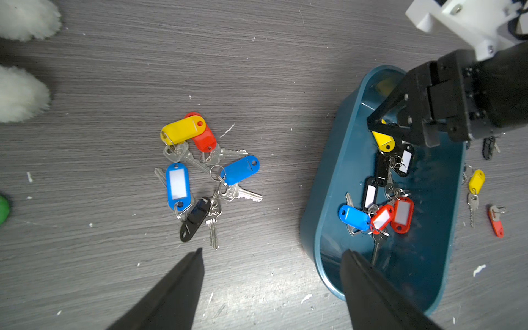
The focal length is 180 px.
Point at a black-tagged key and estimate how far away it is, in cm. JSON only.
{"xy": [197, 216], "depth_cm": 19.4}
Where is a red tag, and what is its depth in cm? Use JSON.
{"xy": [404, 206], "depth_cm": 25.8}
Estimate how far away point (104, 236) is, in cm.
18.2
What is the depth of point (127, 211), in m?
0.19
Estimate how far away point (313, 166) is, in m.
0.25
